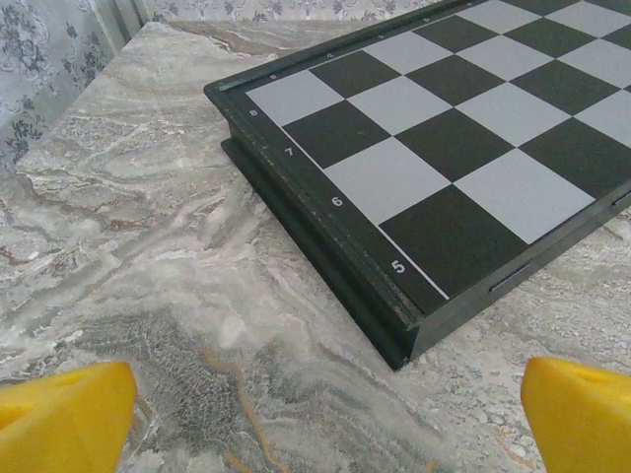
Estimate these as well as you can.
Q1. Which one's further back, the point at <285, 409> or the point at <273, 41>?
a. the point at <285, 409> b. the point at <273, 41>
A1. b

Q2. Please report the distance between the lens and the point at <66, 75>.
a. 0.55 m b. 0.36 m c. 0.85 m
A2. b

Q3. What's the distance between the point at <285, 409> and the point at <66, 75>?
a. 0.38 m b. 0.10 m c. 0.16 m d. 0.24 m
A3. a

